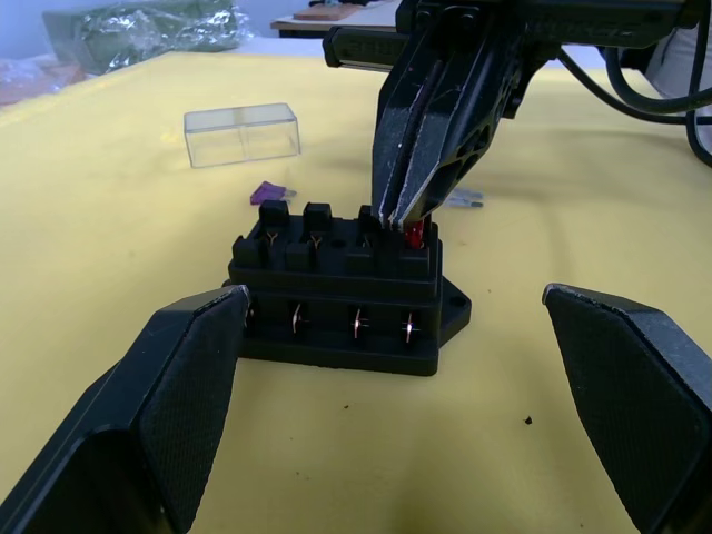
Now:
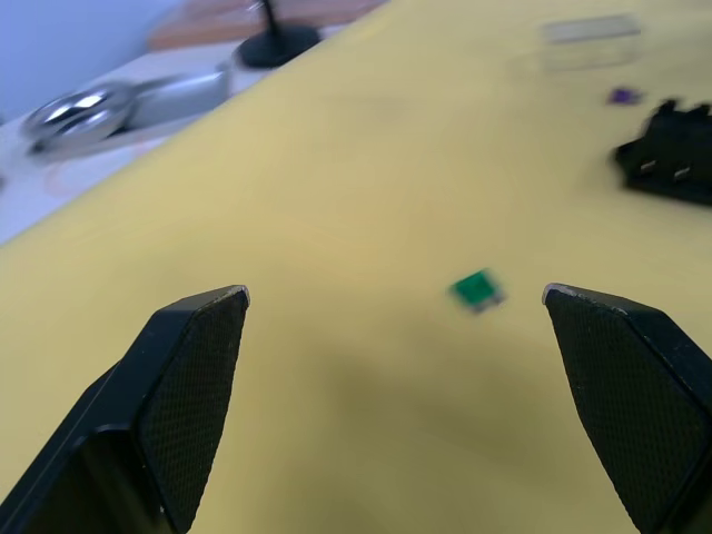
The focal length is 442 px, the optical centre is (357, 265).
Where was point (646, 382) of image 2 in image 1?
on the gripper
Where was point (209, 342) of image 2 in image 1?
on the gripper
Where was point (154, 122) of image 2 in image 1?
out of view
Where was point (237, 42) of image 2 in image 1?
out of view
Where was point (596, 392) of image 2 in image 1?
on the gripper
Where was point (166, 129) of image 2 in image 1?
out of view
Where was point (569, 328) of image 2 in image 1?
on the gripper
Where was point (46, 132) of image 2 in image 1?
out of view
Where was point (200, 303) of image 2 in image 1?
on the gripper
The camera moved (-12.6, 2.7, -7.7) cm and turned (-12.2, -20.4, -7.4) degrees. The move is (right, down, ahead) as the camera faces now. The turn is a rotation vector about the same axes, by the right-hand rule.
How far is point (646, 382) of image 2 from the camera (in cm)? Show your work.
Match in image 1: it moves with the camera, so can't triangulate
Depth by eye ≈ 6.7 cm
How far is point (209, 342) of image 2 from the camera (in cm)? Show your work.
Match in image 1: it moves with the camera, so can't triangulate
Depth by eye ≈ 7.7 cm
